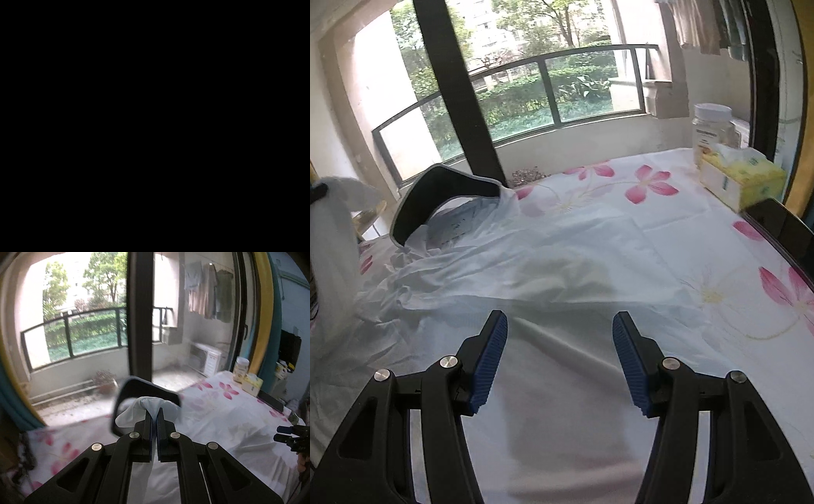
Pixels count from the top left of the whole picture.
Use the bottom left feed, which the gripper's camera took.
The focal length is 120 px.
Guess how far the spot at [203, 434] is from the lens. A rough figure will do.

The spot at [203, 434] has a depth from the camera of 0.3 meters.

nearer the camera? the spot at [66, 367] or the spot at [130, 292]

Between the spot at [66, 367] and the spot at [130, 292], the one that comes first in depth is the spot at [130, 292].

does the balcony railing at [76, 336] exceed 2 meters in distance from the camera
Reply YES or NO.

NO.

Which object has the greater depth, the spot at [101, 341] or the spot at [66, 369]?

Comparing how far the spot at [101, 341] and the spot at [66, 369] are from the camera, the farther is the spot at [101, 341].

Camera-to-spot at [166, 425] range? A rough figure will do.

The spot at [166, 425] has a depth from the camera of 0.1 meters.

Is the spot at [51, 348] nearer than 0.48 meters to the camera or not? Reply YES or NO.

NO.

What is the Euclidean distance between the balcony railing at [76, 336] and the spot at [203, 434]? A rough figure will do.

The balcony railing at [76, 336] and the spot at [203, 434] sit about 1.8 meters from each other.

